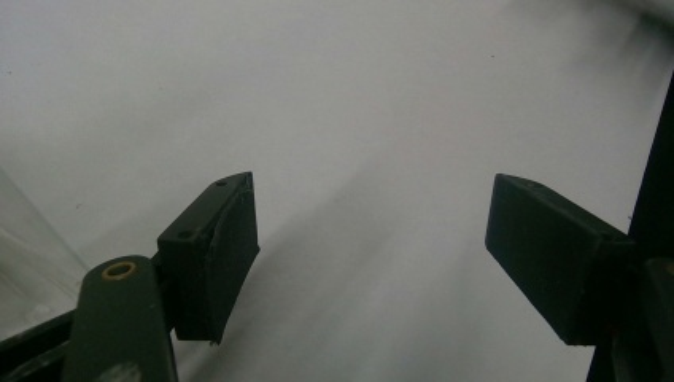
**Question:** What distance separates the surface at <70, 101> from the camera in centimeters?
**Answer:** 13.5 cm.

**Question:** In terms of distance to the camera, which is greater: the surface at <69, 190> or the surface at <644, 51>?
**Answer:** The surface at <644, 51>.

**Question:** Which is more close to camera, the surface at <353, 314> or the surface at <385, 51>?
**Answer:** The surface at <353, 314>.

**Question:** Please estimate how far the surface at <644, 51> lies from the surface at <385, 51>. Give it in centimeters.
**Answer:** 23.5 cm.

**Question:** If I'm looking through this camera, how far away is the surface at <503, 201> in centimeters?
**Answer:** 9.9 cm.

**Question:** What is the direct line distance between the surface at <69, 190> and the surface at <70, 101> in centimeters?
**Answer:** 4.0 cm.

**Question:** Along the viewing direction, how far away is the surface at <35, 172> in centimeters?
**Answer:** 12.1 cm.

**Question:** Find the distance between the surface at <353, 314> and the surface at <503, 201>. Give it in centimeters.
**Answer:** 6.6 cm.

